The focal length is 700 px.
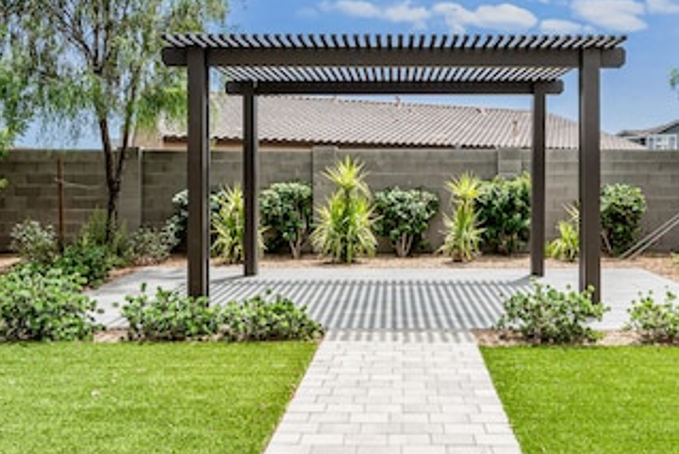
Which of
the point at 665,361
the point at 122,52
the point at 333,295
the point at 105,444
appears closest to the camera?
the point at 105,444

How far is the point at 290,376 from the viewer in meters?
4.97

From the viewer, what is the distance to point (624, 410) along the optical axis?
402 centimetres

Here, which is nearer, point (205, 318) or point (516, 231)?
point (205, 318)

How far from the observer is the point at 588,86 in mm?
6400

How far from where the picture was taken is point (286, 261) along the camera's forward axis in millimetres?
11237

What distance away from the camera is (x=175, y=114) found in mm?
10354

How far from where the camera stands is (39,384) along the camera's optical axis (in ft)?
16.0

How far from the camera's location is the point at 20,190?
38.6 feet

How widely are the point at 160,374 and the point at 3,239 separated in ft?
26.4

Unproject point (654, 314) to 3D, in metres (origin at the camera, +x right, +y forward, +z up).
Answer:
(2.68, 5.75, -0.74)

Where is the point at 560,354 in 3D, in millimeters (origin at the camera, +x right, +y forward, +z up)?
(1721, 5344, -982)

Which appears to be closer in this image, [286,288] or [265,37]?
[265,37]

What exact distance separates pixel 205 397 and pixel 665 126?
129ft

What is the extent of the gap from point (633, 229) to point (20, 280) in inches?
343

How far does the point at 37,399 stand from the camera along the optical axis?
4556 millimetres

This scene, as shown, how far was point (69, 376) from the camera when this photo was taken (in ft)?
16.6

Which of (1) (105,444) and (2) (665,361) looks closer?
(1) (105,444)

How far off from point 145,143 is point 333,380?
15105 mm

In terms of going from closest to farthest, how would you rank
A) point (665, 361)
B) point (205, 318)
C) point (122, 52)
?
point (665, 361) < point (205, 318) < point (122, 52)

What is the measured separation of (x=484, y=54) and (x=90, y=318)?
4405 mm

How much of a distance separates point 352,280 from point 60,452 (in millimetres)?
5834

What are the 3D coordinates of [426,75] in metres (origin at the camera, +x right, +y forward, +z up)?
(1.12, 8.67, 1.92)
